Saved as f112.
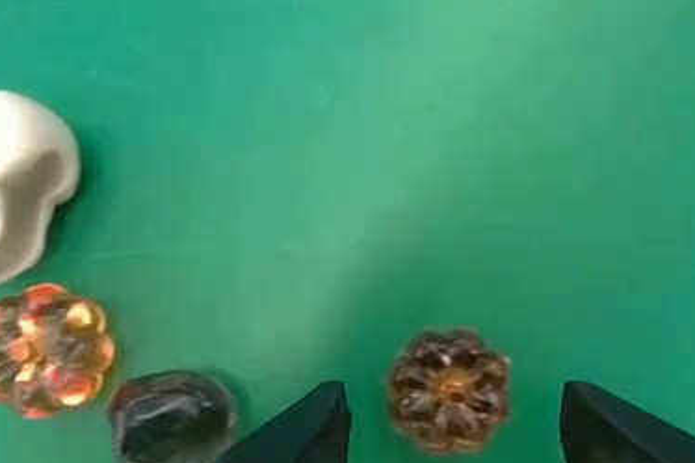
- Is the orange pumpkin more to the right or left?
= left
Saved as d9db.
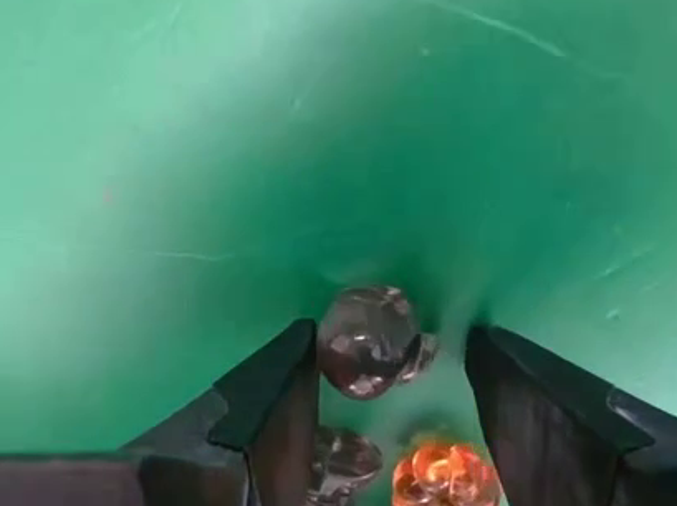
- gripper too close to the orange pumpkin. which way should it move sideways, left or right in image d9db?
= left
